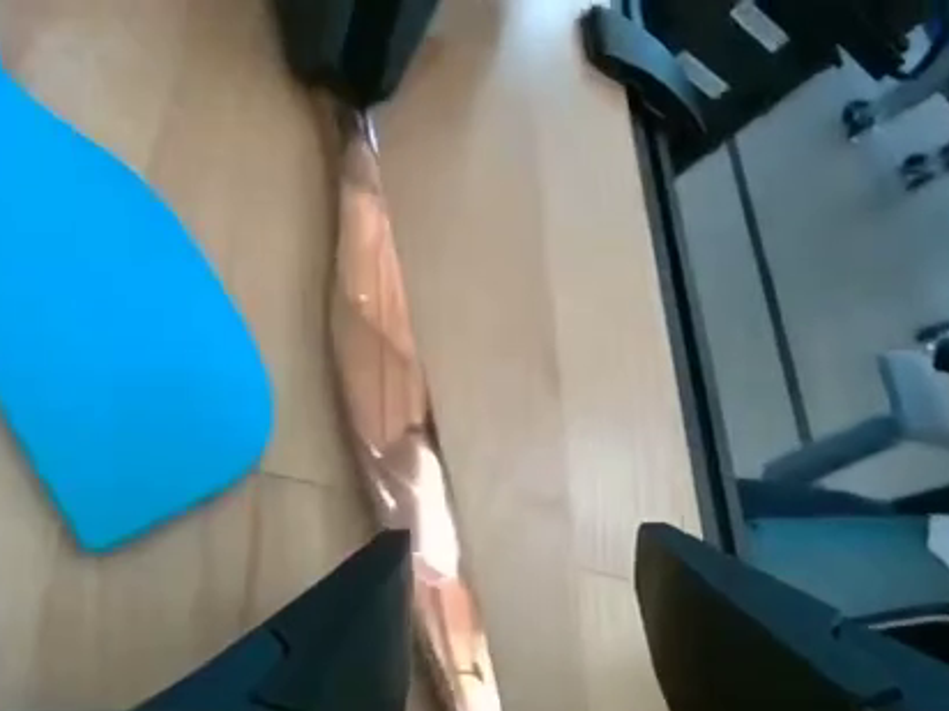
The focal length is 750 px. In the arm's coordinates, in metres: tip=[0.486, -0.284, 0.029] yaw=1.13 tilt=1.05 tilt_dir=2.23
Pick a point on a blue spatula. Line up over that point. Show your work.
Blue spatula: at (58, 261)
Spot straight below the gripper: (432, 588)
Error right in the image ≈ -0.067 m
Error up in the image ≈ 0.035 m
Image right, in the arm's axes = (cos(yaw), sin(yaw)) = (cos(1.13), sin(1.13)) = (0.427, 0.904)
Image up, in the arm's axes = (-sin(yaw), cos(yaw)) = (-0.904, 0.427)
Move = error right * image right + error up * image up = -0.067 * (0.427, 0.904) + 0.035 * (-0.904, 0.427) = (-0.060, -0.046) m
Goal = tip + move = (0.486, -0.284) + (-0.060, -0.046) = (0.426, -0.330) m
Length of the move = sqrt((-0.060)^2 + (-0.046)^2) = 0.076 m
Lined up before moving (within 0.02 m)? 0.076 >= 0.02, so no
